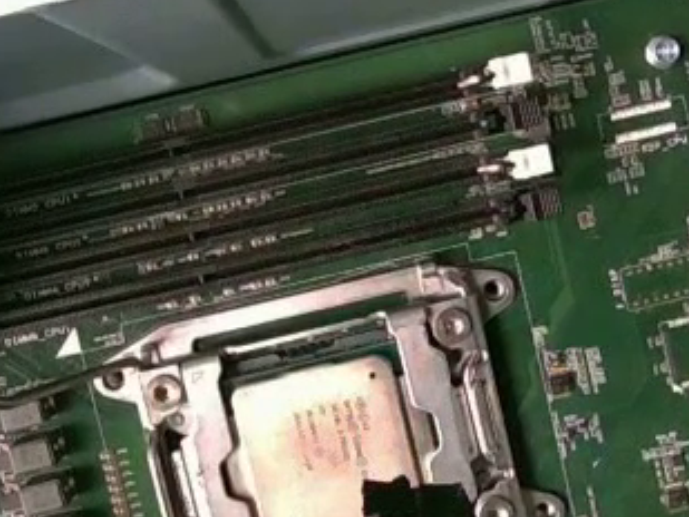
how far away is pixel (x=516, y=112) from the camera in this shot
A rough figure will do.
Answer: 19 centimetres.
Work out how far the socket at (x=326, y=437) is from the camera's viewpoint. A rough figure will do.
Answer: 21 centimetres.
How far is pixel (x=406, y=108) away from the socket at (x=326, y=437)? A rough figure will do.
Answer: 8 centimetres.
